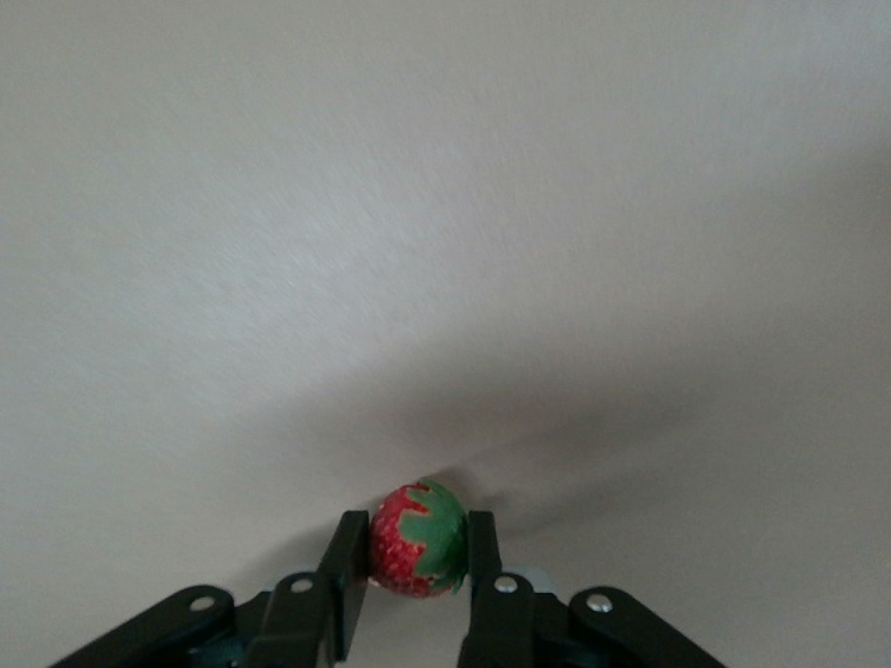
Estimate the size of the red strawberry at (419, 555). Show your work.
Physical size ~ 3.0 cm
Endpoints: (419, 482), (419, 596)
Size in pixels = 596 - 482 = 114 px
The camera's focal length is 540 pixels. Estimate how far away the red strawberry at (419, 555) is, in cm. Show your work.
Depth = focal length * physical size / size in pixels = 540 * 3.0 / 114 = 14.2 cm
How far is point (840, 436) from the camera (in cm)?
18.2
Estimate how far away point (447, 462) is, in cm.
17.7
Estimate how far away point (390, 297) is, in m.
0.176
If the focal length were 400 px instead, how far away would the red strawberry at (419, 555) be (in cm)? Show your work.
Depth = focal length * physical size / size in pixels = 400 * 3.0 / 114 = 10.5 cm
